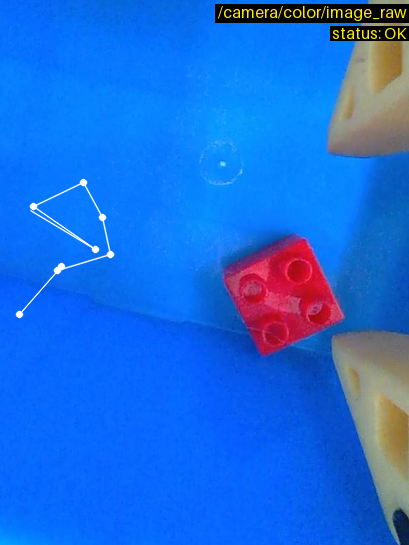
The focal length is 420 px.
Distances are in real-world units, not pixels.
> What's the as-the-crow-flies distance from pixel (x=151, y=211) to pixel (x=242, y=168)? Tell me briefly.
I get 38 mm.
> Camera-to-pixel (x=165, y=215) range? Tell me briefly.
158 mm from the camera.
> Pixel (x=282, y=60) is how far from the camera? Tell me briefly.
About 146 mm.
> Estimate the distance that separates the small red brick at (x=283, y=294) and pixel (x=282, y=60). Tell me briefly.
Just about 85 mm.
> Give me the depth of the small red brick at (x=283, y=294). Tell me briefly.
144 mm from the camera.
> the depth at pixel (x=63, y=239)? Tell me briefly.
161 mm, roughly.
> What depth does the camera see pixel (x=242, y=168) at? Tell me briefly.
Close to 154 mm.
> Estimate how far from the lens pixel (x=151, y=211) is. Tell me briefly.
It's about 158 mm away.
